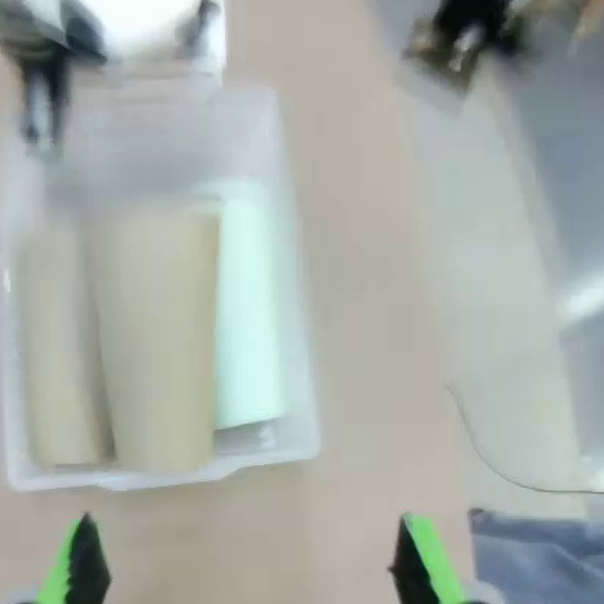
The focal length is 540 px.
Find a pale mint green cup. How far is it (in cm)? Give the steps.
Pixel: (249, 313)
Endpoints: (244, 200), (250, 422)
Size in pixels = sqrt((250 - 244)**2 + (422 - 200)**2) = 222 px
Actual size ~ 15.8 cm
Depth = focal length * actual size / size in pixels = 540 * 15.8 / 222 = 38.4 cm
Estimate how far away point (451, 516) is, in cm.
44.1
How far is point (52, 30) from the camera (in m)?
0.235
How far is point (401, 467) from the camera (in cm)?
44.1
